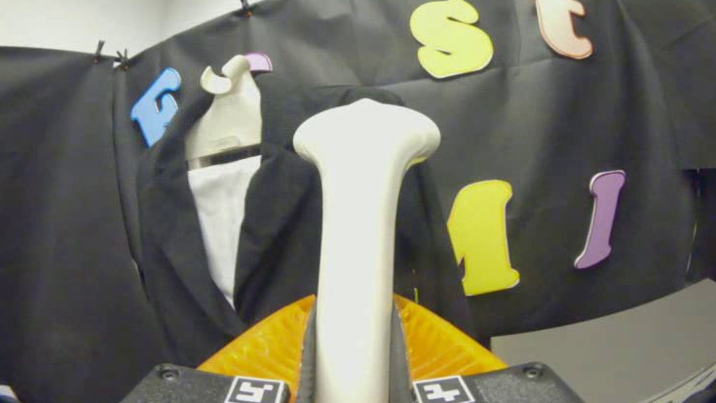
Tell me by how much the surface at x=571, y=362 is farther from the camera than the pale tube at x=355, y=311. A rough figure will do. The surface at x=571, y=362 is 206 mm farther back.
depth from camera for the surface at x=174, y=136
A rough figure will do. The camera is 344 mm from the surface at x=174, y=136.
Now determine: the surface at x=357, y=27 or the white shirt at x=220, y=221, which is farther from the camera? I think the surface at x=357, y=27.
What's the depth of the surface at x=546, y=178 in this frame? A rough figure will do. Its depth is about 618 mm.
I want to know how far the surface at x=174, y=136 is from the pale tube at x=355, y=311. A rough figure will do. 356 mm
Out of the surface at x=236, y=126 and the surface at x=513, y=266, which one is the farther away? The more distant is the surface at x=513, y=266.
What distance is the surface at x=494, y=82 from the camera at? A rough figure will do. Close to 622 mm.
